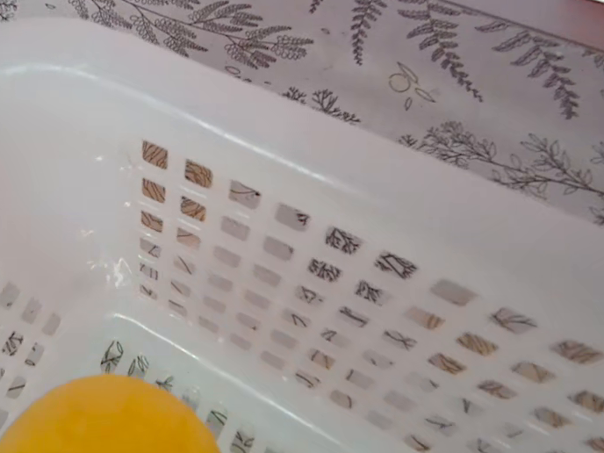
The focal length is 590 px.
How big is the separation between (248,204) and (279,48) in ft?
0.42

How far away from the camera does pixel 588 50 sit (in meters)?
0.26

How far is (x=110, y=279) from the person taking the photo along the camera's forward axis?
18.5cm

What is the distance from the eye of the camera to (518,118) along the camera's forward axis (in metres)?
0.24

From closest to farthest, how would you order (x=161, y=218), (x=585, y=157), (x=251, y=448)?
1. (x=161, y=218)
2. (x=251, y=448)
3. (x=585, y=157)

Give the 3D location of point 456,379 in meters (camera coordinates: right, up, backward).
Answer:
(0.031, -0.031, -0.155)

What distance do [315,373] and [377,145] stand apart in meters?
0.09

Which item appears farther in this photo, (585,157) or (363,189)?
(585,157)

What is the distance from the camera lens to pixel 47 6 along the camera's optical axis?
9.23 inches

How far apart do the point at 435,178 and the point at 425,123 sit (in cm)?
12.4

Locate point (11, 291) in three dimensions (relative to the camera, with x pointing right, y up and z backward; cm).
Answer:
(-7.6, -1.7, -14.5)

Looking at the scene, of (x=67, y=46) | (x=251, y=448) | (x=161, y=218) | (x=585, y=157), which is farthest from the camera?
(x=585, y=157)

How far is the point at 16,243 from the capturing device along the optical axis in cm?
13.9

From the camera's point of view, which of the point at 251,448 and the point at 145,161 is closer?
the point at 145,161

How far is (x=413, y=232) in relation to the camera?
11.7cm

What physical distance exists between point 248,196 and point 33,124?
0.05 m

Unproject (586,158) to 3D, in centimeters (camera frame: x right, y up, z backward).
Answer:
(9.0, 2.3, -24.1)

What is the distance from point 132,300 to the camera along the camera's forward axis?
194 mm

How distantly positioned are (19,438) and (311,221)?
0.07 meters

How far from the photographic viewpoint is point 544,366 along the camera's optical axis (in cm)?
13.7

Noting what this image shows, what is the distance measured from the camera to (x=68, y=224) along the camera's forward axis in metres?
0.15

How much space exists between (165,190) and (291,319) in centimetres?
4.9
